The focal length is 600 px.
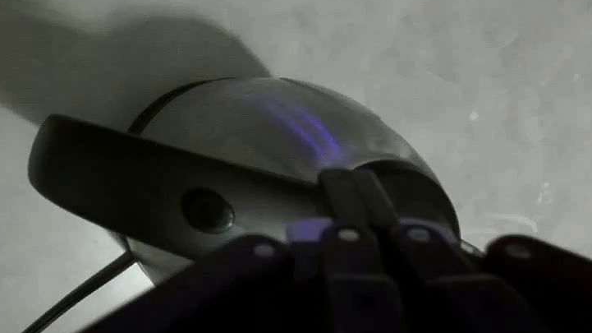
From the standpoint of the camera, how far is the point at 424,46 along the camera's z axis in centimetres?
51.6

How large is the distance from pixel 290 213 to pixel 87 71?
0.241 meters

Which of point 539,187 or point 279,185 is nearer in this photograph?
point 279,185

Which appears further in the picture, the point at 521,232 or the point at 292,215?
the point at 521,232

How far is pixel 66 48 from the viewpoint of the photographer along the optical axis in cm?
39.5

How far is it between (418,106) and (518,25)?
126 millimetres

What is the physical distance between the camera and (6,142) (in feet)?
1.262

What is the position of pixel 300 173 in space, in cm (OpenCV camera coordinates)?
(0.2, 0.3, 25.2)

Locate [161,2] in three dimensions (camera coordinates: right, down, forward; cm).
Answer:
(-9.6, -11.7, 41.9)

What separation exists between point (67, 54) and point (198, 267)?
32.7 cm

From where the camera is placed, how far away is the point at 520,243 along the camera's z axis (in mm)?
126

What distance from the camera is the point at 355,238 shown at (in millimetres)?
128

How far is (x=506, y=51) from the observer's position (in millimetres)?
552

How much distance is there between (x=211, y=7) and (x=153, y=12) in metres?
0.044

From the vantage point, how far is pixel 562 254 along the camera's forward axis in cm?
12.6

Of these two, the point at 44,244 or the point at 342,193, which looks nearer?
the point at 342,193

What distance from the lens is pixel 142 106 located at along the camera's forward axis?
421mm

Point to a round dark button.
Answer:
(208, 211)
